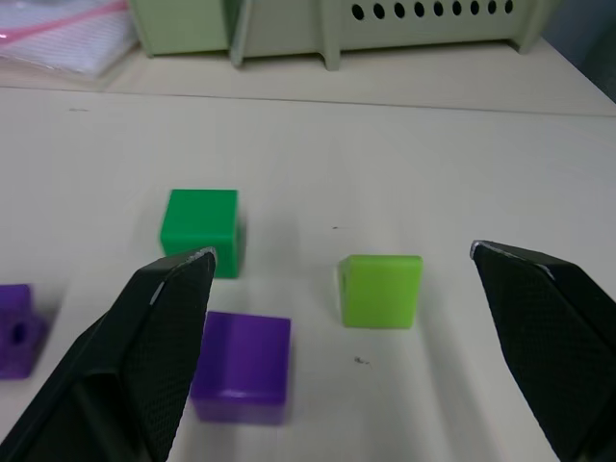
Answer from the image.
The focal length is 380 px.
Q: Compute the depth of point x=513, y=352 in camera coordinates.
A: 8.5 centimeters.
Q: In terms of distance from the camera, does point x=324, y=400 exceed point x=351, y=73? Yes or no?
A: No.
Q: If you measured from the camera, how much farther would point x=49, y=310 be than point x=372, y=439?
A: 2.4 centimeters.
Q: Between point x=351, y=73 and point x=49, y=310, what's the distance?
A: 26.5 centimeters.
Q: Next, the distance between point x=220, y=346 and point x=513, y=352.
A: 8.1 centimeters.
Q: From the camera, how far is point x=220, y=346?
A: 11.8 centimeters.
